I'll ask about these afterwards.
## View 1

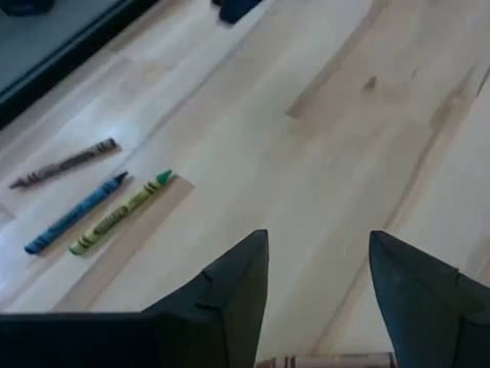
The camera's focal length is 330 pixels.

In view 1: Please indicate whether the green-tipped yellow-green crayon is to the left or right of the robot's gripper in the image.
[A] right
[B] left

B

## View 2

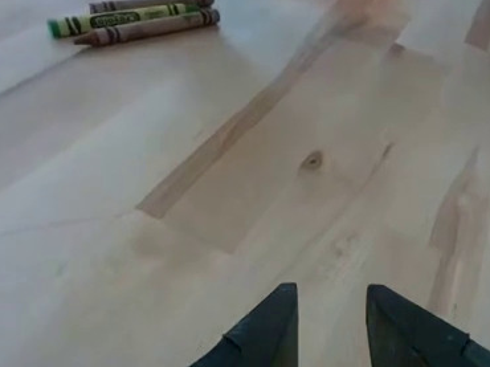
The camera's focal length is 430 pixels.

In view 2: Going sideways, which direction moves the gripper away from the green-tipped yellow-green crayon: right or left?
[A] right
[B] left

A

